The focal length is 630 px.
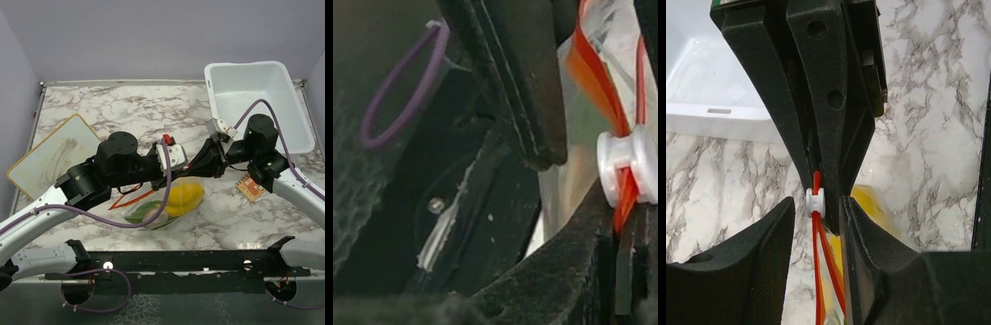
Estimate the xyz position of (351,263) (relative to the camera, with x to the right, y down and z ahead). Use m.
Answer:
(-0.097, 0.070, 0.493)

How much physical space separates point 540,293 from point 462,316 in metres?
0.045

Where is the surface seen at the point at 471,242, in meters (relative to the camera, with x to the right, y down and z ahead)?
(-0.014, 0.057, 0.477)

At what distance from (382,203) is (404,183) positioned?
0.022 metres

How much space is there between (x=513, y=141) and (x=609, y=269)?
3.4cm

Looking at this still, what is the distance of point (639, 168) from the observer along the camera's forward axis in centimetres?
11.8

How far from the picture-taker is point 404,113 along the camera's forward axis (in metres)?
0.558

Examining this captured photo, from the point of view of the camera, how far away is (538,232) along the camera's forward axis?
46.4 centimetres

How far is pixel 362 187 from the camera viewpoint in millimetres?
531

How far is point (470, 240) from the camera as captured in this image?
48.0 cm

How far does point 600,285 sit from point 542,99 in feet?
0.150

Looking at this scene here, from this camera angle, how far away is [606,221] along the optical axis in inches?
4.39

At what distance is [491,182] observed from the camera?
0.501 m

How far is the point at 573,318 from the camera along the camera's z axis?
0.230 feet

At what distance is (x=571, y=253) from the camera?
97 mm

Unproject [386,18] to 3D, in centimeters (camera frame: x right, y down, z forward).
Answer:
(-10.2, -14.1, 64.7)
